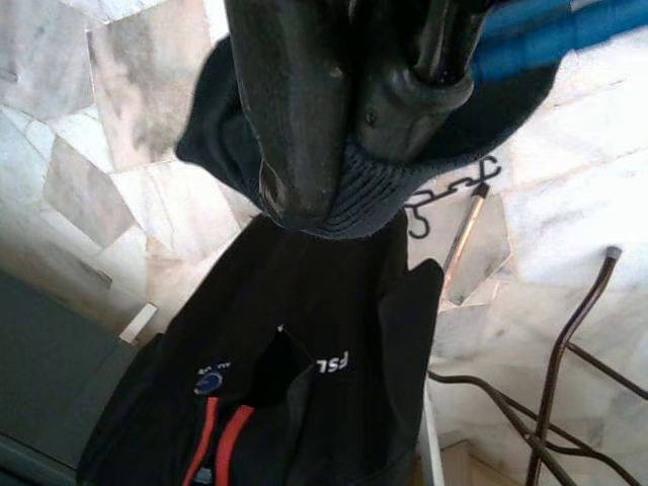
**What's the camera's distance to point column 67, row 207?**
around 111.9 centimetres

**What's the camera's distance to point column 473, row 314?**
around 101.0 centimetres

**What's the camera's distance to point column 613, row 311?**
around 93.9 centimetres

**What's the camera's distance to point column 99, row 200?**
around 108.0 centimetres

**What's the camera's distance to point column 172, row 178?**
around 98.7 centimetres

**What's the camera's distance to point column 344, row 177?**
around 6.8 centimetres

